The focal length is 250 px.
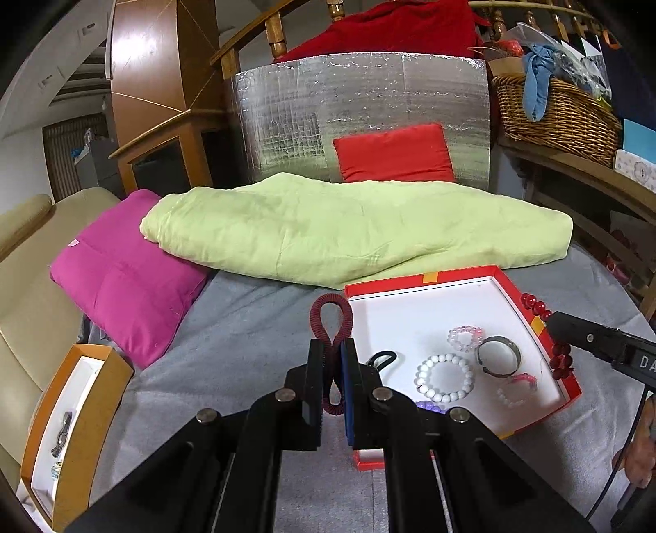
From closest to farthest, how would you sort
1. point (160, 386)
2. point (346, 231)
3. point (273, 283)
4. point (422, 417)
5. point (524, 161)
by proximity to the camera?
1. point (422, 417)
2. point (160, 386)
3. point (346, 231)
4. point (273, 283)
5. point (524, 161)

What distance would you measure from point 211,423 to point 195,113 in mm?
909

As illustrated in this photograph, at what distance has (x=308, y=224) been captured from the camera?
0.44 metres

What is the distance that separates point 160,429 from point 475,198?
0.69 metres

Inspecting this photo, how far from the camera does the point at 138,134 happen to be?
2.020 ft

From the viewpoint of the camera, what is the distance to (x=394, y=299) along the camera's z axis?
0.38 meters

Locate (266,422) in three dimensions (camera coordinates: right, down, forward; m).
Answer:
(-0.019, 0.043, 0.066)

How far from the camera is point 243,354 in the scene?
333 mm

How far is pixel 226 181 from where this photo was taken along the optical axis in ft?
2.85

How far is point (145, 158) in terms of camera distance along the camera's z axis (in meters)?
0.68

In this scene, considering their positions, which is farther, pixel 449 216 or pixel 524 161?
pixel 524 161

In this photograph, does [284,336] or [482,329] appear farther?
[284,336]

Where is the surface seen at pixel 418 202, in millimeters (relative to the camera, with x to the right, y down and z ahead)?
(179, -155, 455)

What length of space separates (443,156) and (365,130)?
11.88 inches

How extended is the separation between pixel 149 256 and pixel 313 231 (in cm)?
32.0

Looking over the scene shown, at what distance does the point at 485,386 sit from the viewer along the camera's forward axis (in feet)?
0.74

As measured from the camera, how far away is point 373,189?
0.64 m
